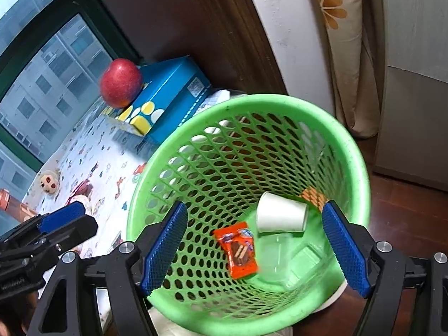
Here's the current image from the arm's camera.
### Tell me whether the green perforated basket at (271, 101) needs to go down or up in the image to reach the white paper cup. Format: JSON
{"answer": "down"}

### How should the orange snack wrapper at (239, 248) be displaced, using the camera's left/right, up/down and forward/back directions, so that it sits where the green perforated basket at (271, 101) is? I need it in millimetres. Use signs: + is right and up and forward. Format: JSON
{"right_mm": 46, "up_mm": 237, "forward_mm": -105}

### Is the white paper cup narrow enough for the fingers, given they open to 70 millimetres? Format: JSON
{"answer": false}

